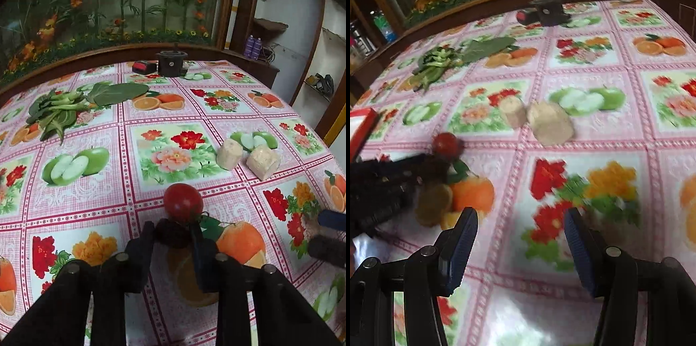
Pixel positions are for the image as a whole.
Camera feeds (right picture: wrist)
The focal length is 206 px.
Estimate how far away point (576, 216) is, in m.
0.104
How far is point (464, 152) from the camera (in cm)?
21.6
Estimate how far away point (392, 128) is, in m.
0.299
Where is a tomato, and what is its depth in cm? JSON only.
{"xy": [447, 143], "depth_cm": 19.8}
